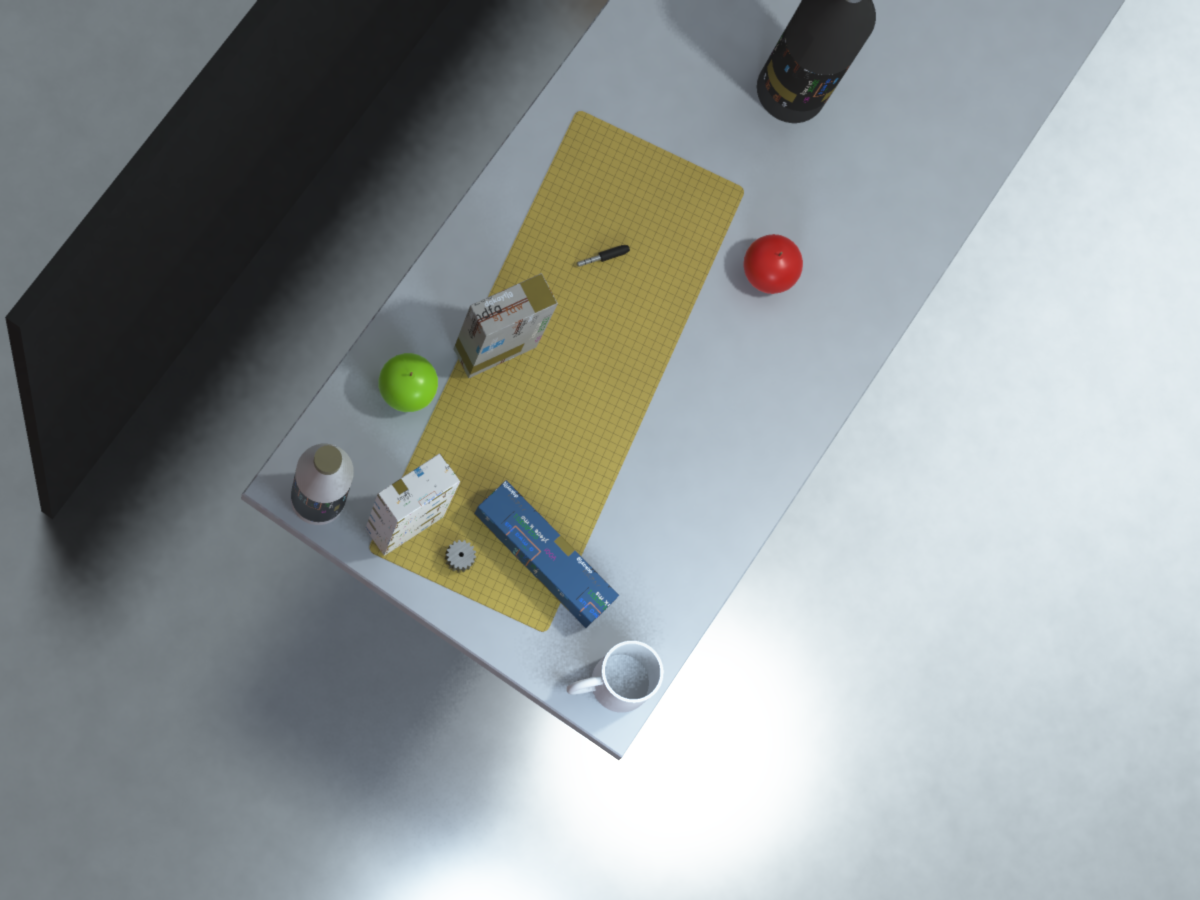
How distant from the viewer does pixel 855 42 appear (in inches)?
117.80

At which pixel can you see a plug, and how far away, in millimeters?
(606, 255), 3120 millimeters

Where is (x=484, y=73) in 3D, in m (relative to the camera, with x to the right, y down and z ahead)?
(-0.180, -0.585, 4.090)

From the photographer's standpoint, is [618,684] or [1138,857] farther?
[1138,857]

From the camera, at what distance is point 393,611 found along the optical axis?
12.660 ft

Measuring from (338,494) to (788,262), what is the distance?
618mm

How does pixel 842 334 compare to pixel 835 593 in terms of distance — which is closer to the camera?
pixel 842 334

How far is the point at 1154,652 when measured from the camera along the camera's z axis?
4.035m

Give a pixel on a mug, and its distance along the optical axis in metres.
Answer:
(623, 677), 3.007 metres

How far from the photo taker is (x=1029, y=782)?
3.952m

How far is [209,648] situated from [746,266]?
44.31 inches

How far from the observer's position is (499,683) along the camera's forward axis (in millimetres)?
3858

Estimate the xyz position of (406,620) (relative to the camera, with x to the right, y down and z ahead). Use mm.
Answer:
(-284, 250, 3859)

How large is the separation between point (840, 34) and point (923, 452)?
1198 mm

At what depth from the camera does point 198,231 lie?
345.5 centimetres

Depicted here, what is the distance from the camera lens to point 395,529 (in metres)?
2.869

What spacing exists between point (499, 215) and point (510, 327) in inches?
9.82

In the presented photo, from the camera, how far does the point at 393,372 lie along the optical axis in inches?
117.92

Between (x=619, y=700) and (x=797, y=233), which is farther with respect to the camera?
(x=797, y=233)
